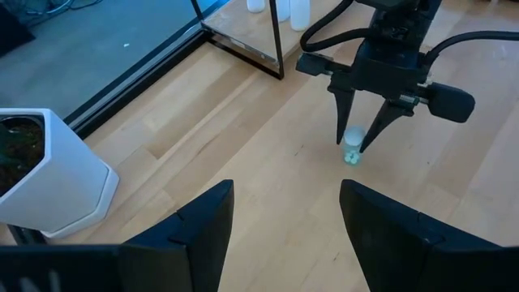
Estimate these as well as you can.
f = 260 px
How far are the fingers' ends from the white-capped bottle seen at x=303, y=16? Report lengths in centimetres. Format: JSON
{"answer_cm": 42.0}
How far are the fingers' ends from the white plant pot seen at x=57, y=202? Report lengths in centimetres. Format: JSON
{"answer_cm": 33.8}
